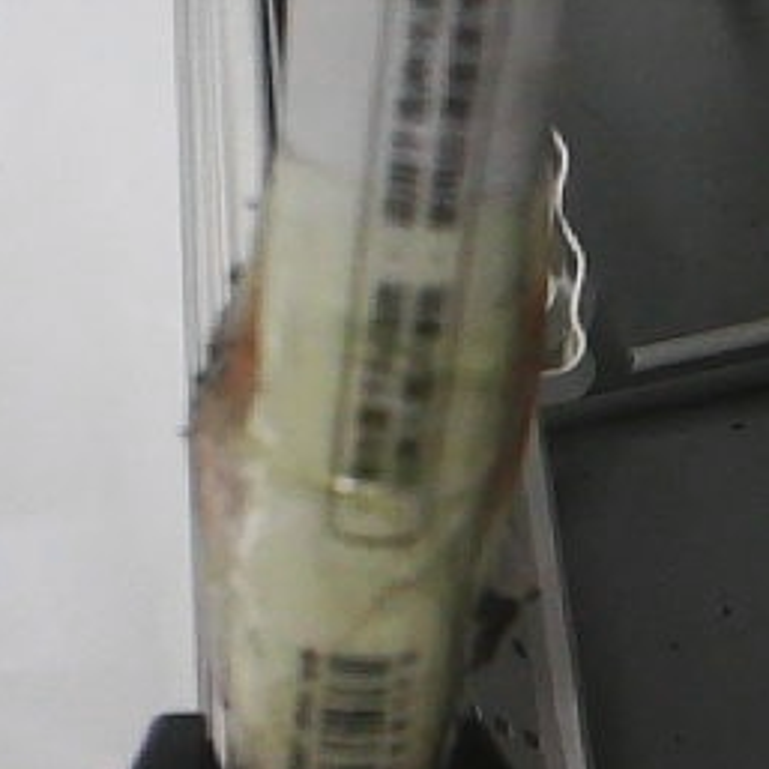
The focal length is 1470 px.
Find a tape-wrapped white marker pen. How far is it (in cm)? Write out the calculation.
Location: (363, 414)
Edge pixels: (203, 395), (521, 451)
Size in the image = sqrt((521 - 203)^2 + (451 - 395)^2) = 323 px
Actual size ≈ 1.9 cm
Distance = focal length * actual size / size in the image = 1470 * 1.9 / 323 = 8.6 cm
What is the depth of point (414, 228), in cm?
7.5
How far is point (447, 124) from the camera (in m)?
0.072
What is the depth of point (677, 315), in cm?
111.1
